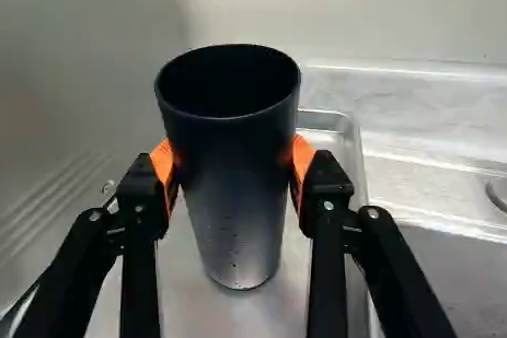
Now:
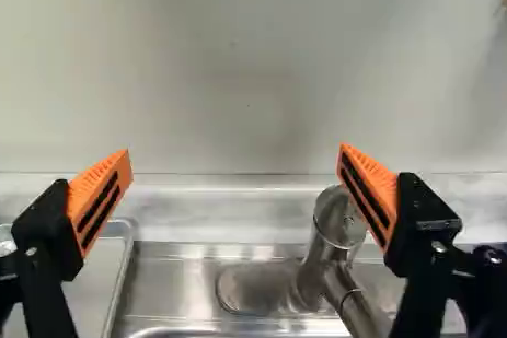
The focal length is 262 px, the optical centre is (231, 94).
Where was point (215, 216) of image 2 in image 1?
[468, 120]
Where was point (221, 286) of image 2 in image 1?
[499, 194]
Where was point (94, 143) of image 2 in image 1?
[337, 7]
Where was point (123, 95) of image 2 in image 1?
out of view
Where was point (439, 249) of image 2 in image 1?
on the gripper
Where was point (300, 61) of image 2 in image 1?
out of view
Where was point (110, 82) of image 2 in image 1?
out of view
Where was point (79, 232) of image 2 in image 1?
on the gripper
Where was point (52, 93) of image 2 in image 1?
out of view
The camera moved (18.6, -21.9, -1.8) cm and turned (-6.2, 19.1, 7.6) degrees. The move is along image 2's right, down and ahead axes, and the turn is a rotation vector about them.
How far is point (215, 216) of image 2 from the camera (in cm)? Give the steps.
Same point in image 1: (468, 120)
Lens distortion: small
With the camera's turn undone = (468, 120) rotated by (6.2, -19.1, -7.6) degrees = (342, 69)
Disparity in y = 69 − 216 = -147 px
Pixels from centre = 69 − 94 = -25 px
Depth = (focal length × move down − pixels from centre × move ahead) ÷ disparity = (262 × (-21.9) − (-25) × (-1.8)) ÷ (-147) = (-5737.8 − 45) ÷ (-147) = -5782.8 ÷ (-147) = 39.3 cm
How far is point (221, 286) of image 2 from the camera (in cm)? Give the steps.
Same point in image 1: (499, 194)
Lens distortion: too large to triangulate
Depth ≈ 34.7 cm
